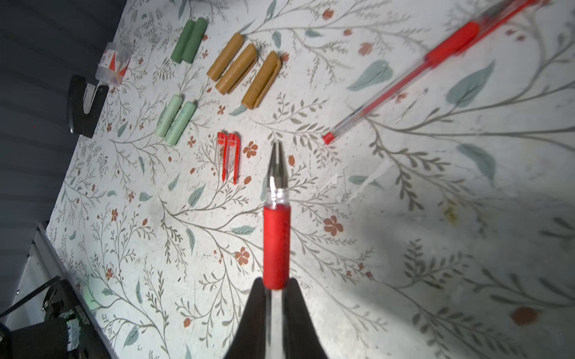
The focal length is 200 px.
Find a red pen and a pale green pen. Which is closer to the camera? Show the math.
Red pen: pixel (502, 11), depth ~ 12.7 cm
Pale green pen: pixel (178, 126), depth ~ 25.3 cm
Compare the depths: 12.7 < 25.3
Closer: red pen
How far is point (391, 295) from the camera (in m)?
0.128
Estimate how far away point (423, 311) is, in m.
0.119
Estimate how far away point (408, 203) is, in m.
0.132
